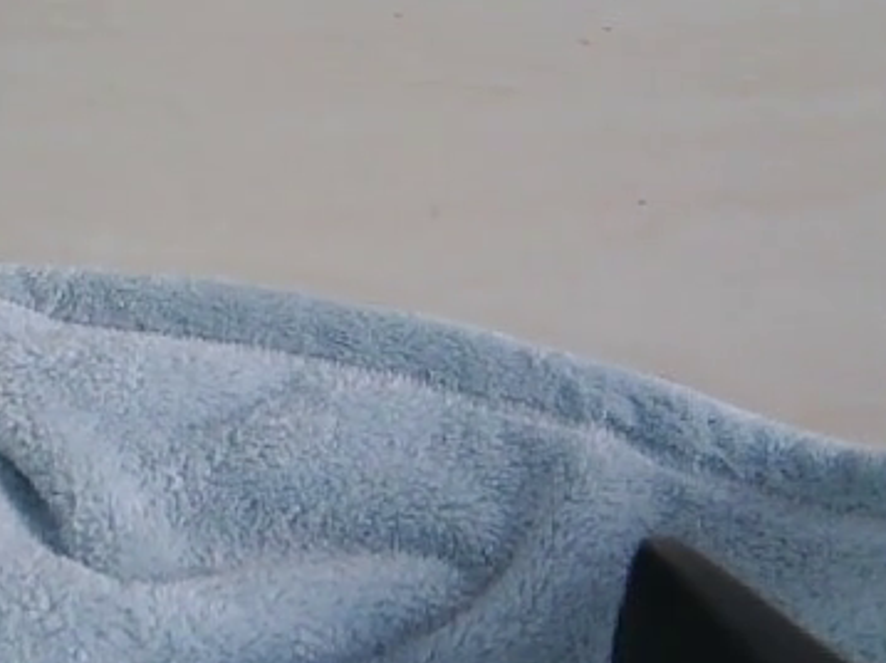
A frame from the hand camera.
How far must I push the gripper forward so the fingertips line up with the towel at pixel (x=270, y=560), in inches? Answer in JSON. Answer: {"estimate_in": 6.5}
